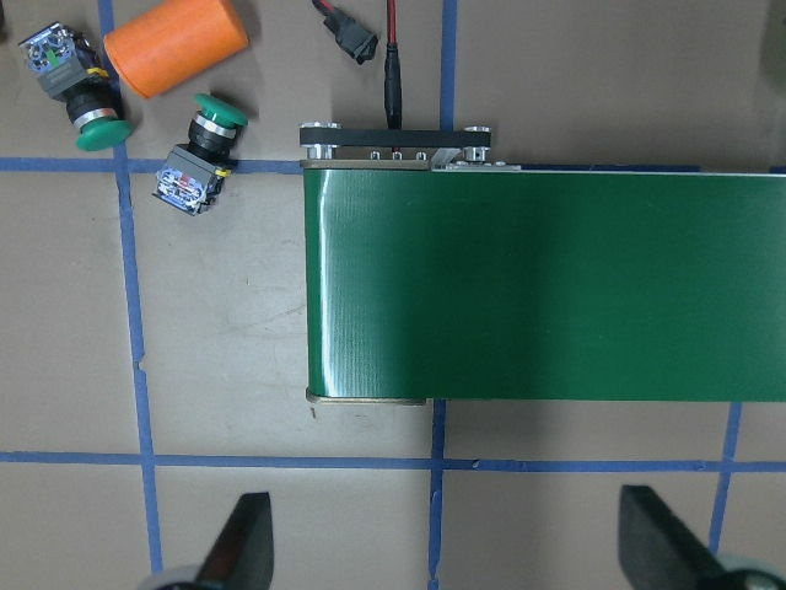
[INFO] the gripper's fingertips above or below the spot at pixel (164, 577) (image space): Above
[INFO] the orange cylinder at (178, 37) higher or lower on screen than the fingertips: Higher
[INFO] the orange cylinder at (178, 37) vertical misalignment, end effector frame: Up: 20 centimeters
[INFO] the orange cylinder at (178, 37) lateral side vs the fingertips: Left
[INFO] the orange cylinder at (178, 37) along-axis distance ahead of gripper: 22 centimeters
